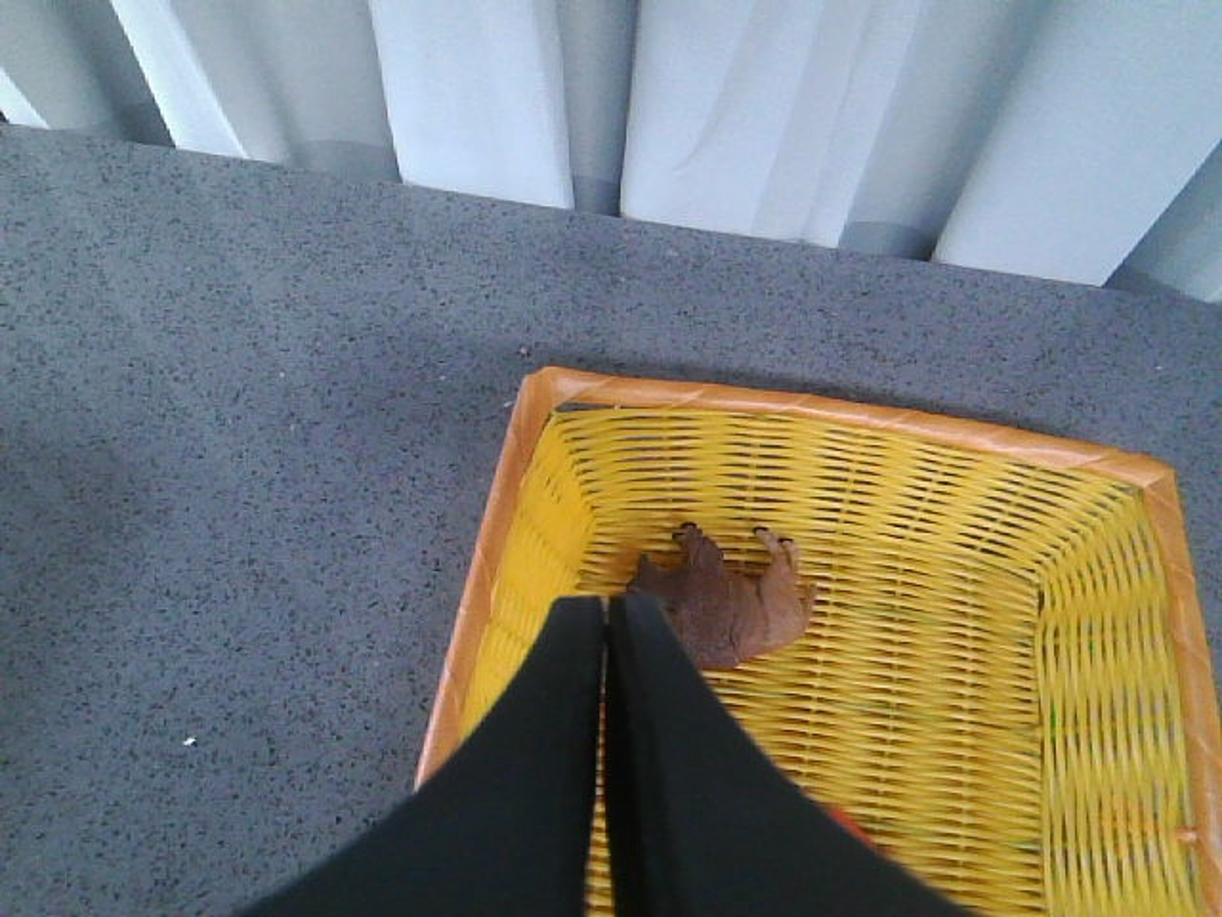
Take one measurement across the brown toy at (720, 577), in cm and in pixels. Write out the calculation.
True size ≈ 6.5 cm
Edges: (678, 531), (782, 644)
Apparent size = √((782 - 678)² + (644 - 531)²) = 154 px
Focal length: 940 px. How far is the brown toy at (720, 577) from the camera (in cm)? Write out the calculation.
Depth = focal length × true size / apparent size = 940 × 6.5 / 154 = 39.7 cm
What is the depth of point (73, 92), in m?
0.551
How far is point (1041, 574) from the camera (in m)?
0.434
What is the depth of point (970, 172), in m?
0.491
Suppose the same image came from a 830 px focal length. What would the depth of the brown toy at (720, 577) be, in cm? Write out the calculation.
Depth = focal length × true size / apparent size = 830 × 6.5 / 154 = 35.0 cm
